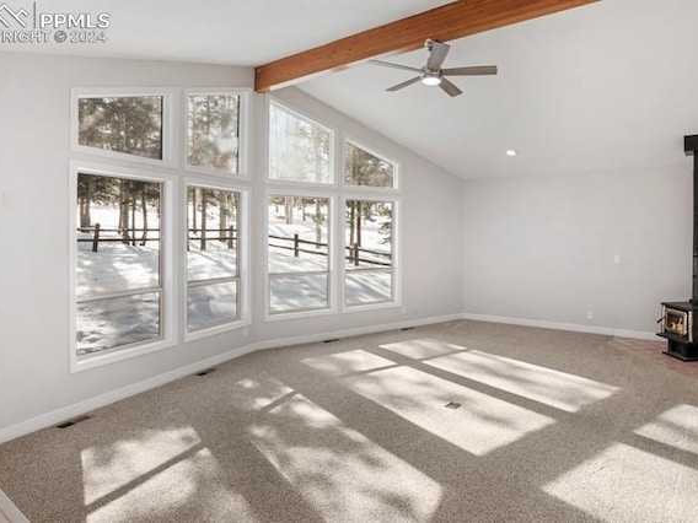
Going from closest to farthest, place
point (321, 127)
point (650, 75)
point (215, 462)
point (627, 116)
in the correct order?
point (215, 462) → point (650, 75) → point (627, 116) → point (321, 127)

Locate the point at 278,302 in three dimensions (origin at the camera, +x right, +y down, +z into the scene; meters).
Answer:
(-0.97, 0.56, 6.52)

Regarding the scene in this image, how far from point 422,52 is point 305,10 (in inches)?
62.1

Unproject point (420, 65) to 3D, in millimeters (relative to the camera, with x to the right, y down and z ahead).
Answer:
(787, -2147, 5215)

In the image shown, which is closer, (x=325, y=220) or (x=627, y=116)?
(x=627, y=116)

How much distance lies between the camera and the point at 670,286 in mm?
6699

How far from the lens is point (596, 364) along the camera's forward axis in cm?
560

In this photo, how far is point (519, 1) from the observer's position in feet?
11.8

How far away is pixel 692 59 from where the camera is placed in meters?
4.29

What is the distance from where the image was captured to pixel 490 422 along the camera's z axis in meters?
3.84

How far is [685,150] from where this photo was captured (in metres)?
5.75

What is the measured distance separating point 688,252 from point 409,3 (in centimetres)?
533

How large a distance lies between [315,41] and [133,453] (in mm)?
3936

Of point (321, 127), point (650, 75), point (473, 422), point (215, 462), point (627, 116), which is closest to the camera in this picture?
point (215, 462)

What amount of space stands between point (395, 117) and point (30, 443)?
5.53 meters

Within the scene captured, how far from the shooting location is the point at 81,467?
3058 millimetres

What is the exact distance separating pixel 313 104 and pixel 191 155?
223 cm

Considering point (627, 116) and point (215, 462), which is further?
point (627, 116)

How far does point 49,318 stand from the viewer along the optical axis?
3722 millimetres

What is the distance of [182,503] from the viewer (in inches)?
104

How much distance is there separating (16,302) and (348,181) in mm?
4679

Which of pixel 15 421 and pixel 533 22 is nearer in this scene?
pixel 15 421

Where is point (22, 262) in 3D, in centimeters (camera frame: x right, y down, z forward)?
(-241, 0, 351)
